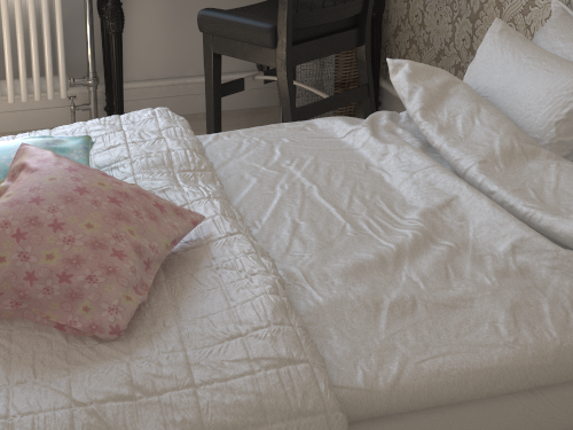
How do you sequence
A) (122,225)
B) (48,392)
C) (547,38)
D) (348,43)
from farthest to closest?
(348,43)
(547,38)
(122,225)
(48,392)

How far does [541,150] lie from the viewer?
2.10m

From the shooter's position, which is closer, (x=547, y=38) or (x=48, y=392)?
(x=48, y=392)

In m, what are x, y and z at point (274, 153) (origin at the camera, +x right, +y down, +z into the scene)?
(-0.03, -0.14, 2.32)

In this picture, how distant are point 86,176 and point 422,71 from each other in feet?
3.47

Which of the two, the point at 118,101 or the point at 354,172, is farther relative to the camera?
the point at 118,101

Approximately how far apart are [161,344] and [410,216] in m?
0.67

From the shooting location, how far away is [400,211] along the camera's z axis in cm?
202

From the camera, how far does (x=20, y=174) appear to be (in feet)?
5.67

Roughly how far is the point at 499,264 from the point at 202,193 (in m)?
0.57

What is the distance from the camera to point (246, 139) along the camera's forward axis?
2.41m

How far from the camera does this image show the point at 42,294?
1.56 meters

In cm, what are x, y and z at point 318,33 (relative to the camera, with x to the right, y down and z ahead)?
(10, -57, 317)

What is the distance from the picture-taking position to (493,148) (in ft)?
6.97

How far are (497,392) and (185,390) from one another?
0.46m

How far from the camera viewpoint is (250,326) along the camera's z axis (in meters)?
1.51

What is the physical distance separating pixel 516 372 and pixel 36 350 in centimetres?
70

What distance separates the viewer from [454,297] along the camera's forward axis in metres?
1.68

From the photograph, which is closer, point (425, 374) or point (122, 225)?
point (425, 374)

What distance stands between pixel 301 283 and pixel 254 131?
0.79m

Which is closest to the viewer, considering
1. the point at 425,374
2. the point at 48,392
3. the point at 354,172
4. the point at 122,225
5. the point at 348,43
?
the point at 48,392

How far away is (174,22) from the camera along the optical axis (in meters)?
3.93

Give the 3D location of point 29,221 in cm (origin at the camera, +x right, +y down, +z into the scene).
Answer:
(-40, 1, 160)
